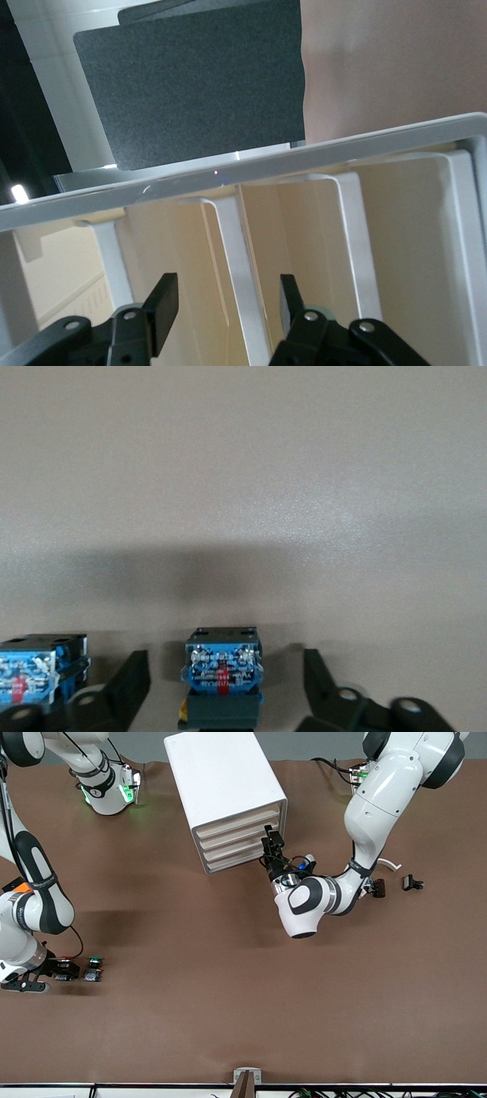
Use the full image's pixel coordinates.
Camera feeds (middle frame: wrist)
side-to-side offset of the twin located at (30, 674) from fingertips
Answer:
The horizontal offset in the image from the tool tip to the twin located at (30, 674) is 90 millimetres left.
